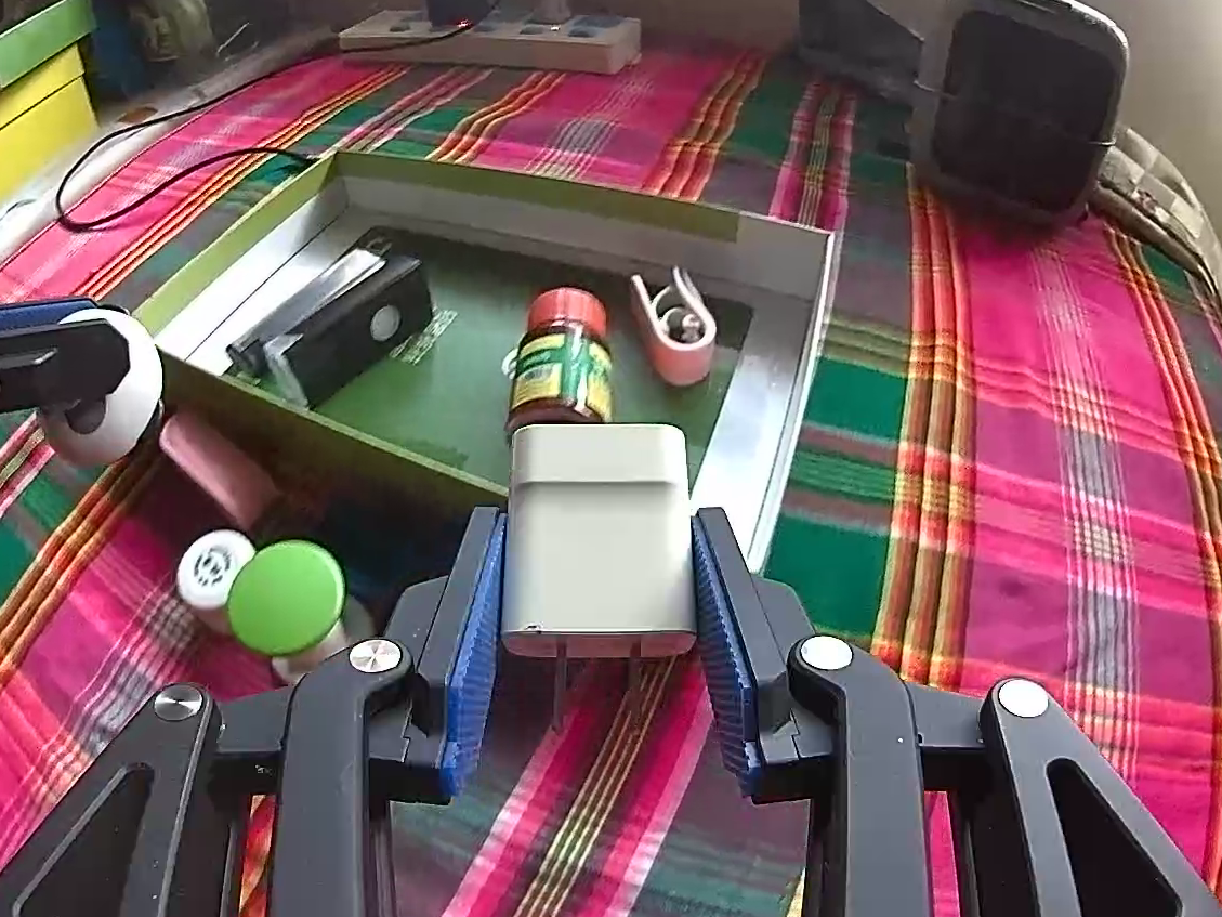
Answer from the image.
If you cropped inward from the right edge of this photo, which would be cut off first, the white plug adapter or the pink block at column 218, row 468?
The white plug adapter.

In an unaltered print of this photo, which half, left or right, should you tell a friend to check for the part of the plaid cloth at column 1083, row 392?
Right.

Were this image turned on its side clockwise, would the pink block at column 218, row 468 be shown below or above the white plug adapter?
Above.

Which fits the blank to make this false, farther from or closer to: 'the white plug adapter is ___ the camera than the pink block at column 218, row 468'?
Farther from.

